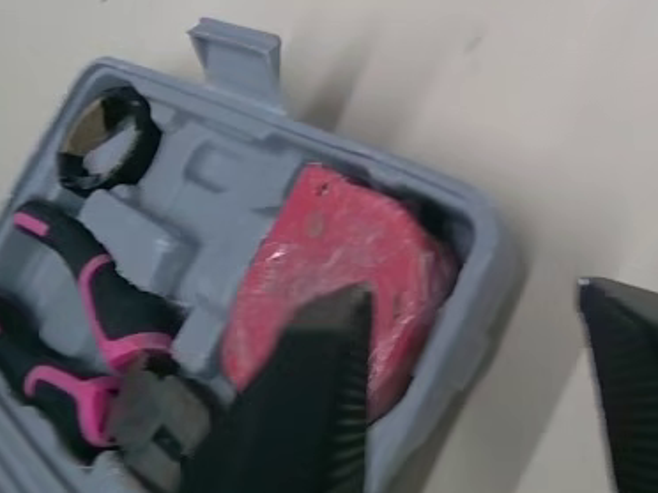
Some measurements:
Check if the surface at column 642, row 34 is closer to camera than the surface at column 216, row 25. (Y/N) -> Y
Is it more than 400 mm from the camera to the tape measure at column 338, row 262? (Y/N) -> N
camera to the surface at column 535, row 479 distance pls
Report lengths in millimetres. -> 138 mm
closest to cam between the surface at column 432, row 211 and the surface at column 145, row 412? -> the surface at column 432, row 211
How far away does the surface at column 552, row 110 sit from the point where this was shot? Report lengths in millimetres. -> 161 mm
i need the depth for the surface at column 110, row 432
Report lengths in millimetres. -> 204 mm
